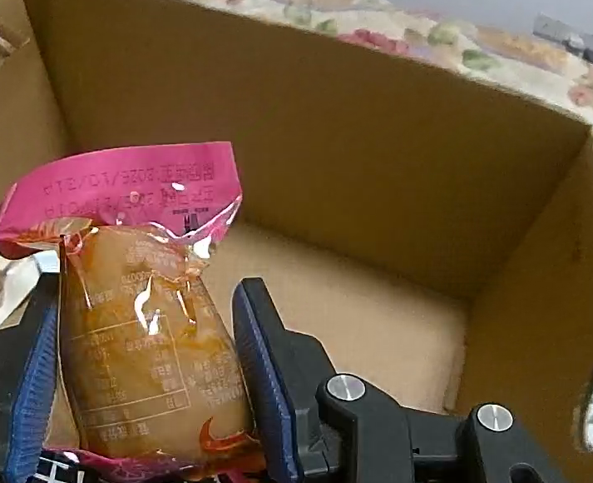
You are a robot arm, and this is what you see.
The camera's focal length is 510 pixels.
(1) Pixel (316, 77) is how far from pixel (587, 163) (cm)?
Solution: 12.5
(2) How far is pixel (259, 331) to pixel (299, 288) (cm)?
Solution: 17.1
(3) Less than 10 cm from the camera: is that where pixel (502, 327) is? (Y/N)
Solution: N
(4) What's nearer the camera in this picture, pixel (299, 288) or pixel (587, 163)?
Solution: pixel (587, 163)
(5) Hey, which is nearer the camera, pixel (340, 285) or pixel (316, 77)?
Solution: pixel (316, 77)
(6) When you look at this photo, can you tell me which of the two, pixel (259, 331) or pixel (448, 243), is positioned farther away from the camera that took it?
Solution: pixel (448, 243)
